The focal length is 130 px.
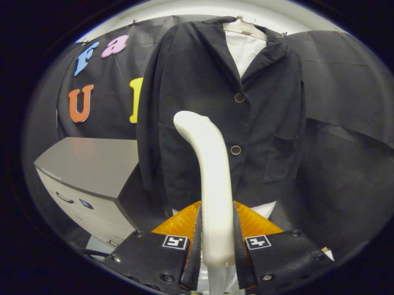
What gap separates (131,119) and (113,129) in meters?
0.153

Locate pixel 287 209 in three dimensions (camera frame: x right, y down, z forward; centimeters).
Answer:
(51.8, 43.6, 56.2)

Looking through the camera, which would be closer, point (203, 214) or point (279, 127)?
point (203, 214)

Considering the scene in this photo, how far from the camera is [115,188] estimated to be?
0.730 feet

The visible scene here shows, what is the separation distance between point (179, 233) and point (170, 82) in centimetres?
25.2

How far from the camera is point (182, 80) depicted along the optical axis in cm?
20.9

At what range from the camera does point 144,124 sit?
262 mm

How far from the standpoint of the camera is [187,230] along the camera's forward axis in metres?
0.082

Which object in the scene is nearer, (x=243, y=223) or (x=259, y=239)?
(x=259, y=239)

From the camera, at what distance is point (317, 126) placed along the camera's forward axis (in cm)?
37.8

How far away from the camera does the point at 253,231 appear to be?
7.1cm

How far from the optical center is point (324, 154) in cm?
34.8

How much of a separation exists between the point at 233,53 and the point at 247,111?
6.05 inches

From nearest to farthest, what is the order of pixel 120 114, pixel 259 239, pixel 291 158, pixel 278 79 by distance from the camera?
pixel 259 239, pixel 278 79, pixel 291 158, pixel 120 114

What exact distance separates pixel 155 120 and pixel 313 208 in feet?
2.531

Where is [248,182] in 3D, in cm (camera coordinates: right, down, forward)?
(12.1, 9.6, 29.0)

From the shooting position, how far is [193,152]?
251 millimetres
